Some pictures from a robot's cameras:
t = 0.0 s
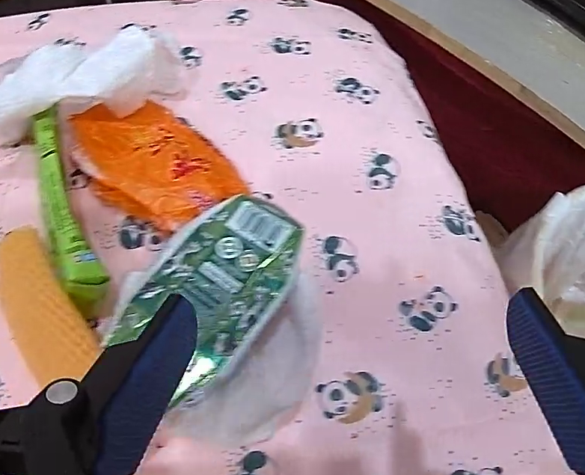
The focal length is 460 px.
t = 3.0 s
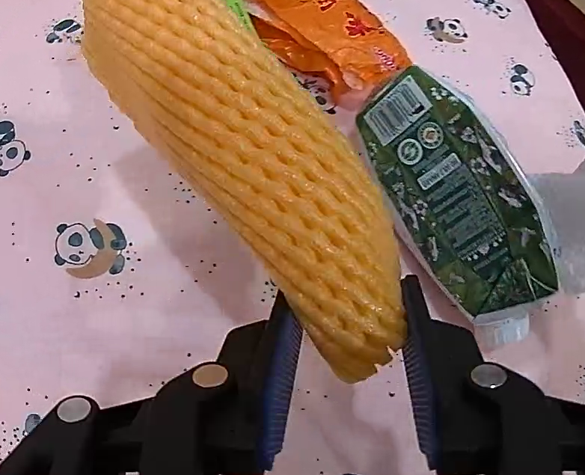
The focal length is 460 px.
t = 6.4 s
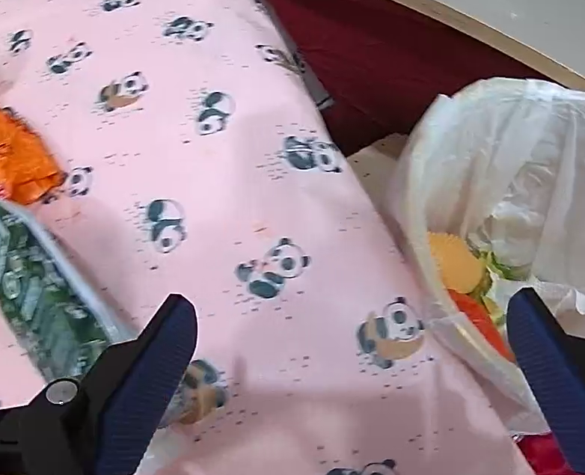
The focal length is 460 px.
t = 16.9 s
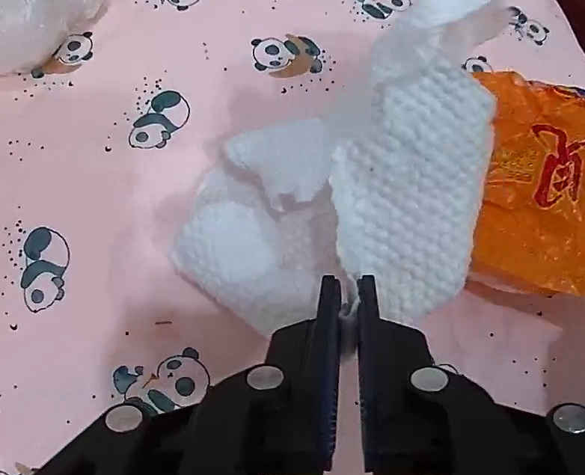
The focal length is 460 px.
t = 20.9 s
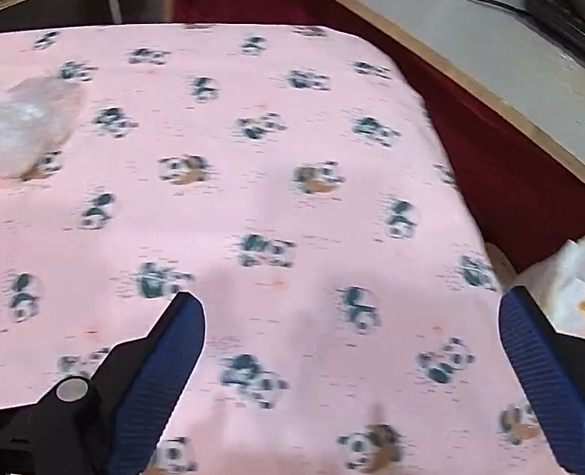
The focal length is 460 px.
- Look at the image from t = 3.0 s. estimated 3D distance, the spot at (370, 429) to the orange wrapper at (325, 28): 21.2 centimeters
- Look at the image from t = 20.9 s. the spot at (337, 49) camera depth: 44.0 centimeters
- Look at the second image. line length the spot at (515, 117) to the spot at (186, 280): 24.6 centimeters
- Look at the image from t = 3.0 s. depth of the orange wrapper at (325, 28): 24.2 centimeters
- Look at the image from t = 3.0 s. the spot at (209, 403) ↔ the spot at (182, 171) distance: 5.9 centimeters
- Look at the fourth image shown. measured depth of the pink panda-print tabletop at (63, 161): 17.9 centimeters
